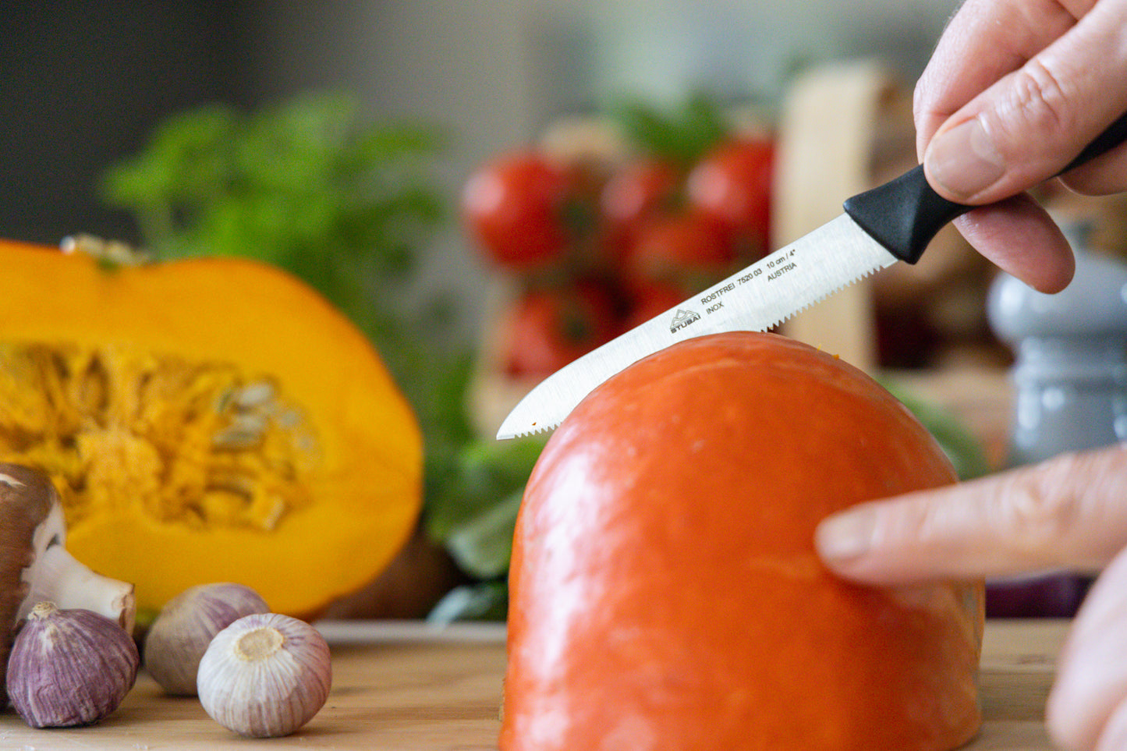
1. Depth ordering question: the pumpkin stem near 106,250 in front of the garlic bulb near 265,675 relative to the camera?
no
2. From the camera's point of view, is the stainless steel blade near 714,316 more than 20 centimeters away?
yes
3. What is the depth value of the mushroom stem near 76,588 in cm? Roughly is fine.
38 centimeters, roughly.
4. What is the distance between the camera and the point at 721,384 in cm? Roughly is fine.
About 33 centimeters.
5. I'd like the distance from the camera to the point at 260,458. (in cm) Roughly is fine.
I'd estimate 45 centimeters.
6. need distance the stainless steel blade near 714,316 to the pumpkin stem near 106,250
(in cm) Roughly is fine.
Close to 17 centimeters.
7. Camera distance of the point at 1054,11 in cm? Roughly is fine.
The camera is 40 centimeters from the point at 1054,11.
